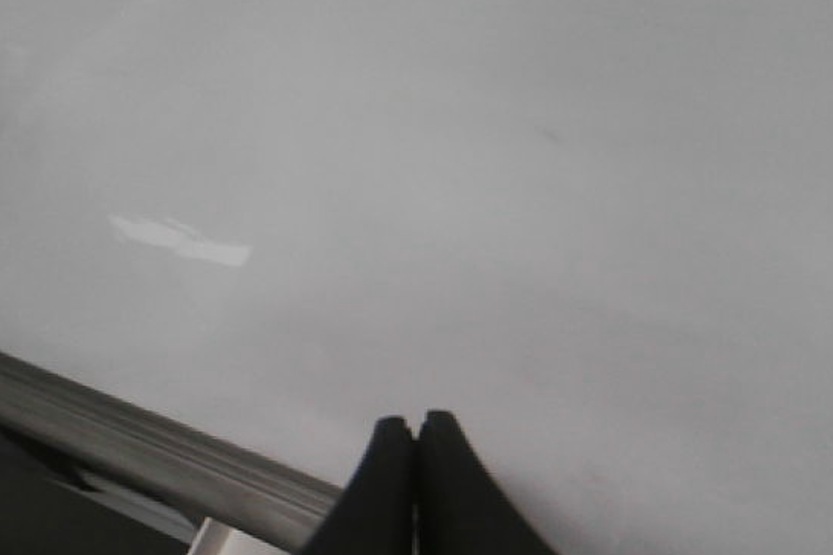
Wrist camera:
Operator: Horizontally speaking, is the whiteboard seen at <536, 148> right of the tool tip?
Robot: yes
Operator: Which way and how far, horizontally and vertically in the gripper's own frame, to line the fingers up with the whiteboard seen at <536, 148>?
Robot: right by 2.9 cm, up by 3.5 cm
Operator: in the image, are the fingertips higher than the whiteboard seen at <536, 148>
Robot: no
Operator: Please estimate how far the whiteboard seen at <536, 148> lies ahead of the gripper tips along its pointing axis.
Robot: 8.2 cm
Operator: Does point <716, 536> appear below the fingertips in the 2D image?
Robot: yes
